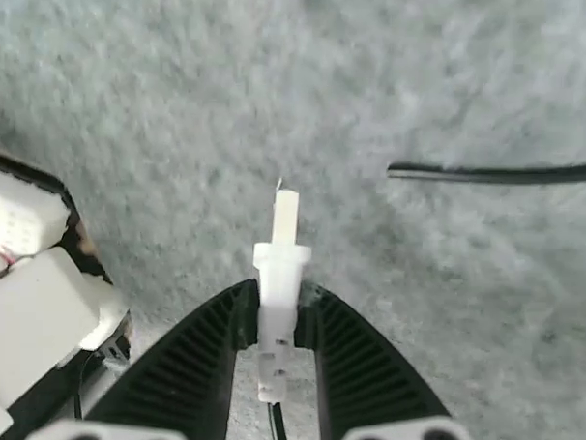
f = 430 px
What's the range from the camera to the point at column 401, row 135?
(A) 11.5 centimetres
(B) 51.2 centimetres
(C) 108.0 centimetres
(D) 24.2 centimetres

A

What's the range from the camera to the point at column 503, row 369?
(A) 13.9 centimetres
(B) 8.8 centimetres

A

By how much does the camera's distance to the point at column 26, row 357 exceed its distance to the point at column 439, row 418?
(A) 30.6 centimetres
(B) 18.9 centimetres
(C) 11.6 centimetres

C

